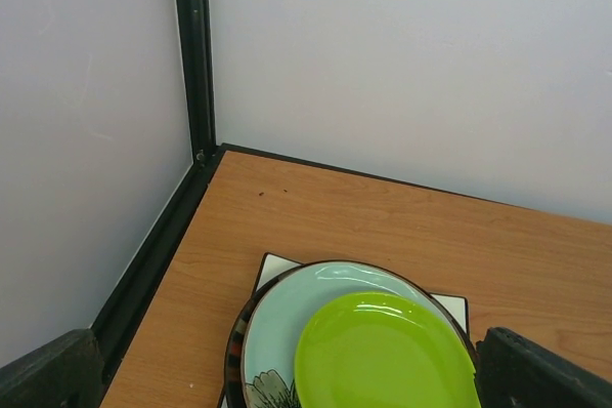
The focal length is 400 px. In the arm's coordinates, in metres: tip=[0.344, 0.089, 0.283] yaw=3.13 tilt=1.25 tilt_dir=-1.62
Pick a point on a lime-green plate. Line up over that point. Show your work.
Lime-green plate: pixel (383, 372)
Going straight down, the gripper lands: below the picture
Error right in the picture ~ 0.106 m
Error up in the picture ~ 0.106 m
Picture right, in the arm's axes = (cos(yaw), sin(yaw)) = (cos(3.13), sin(3.13)) = (-1.000, 0.012)
Picture up, in the arm's axes = (-sin(yaw), cos(yaw)) = (-0.012, -1.000)
Move = error right * picture right + error up * picture up = 0.106 * (-1.000, 0.012) + 0.106 * (-0.012, -1.000) = (-0.107, -0.105) m
Target = tip + move = (0.344, 0.089) + (-0.107, -0.105) = (0.237, -0.016) m
Distance to move = sqrt((-0.107)**2 + (-0.105)**2) = 0.150 m
Lined up before moving (within 0.02 m)? 0.150 >= 0.02, so no
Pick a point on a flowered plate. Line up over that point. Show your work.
Flowered plate: pixel (282, 311)
Going straight down, the gripper lands: below the picture
Error right in the picture ~ 0.018 m
Error up in the picture ~ 0.157 m
Picture right, in the arm's axes = (cos(yaw), sin(yaw)) = (cos(3.13), sin(3.13)) = (-1.000, 0.012)
Picture up, in the arm's axes = (-sin(yaw), cos(yaw)) = (-0.012, -1.000)
Move = error right * picture right + error up * picture up = 0.018 * (-1.000, 0.012) + 0.157 * (-0.012, -1.000) = (-0.020, -0.157) m
Target = tip + move = (0.344, 0.089) + (-0.020, -0.157) = (0.324, -0.068) m
Distance to move = sqrt((-0.020)**2 + (-0.157)**2) = 0.158 m
Lined up before moving (within 0.02 m)? 0.158 >= 0.02, so no
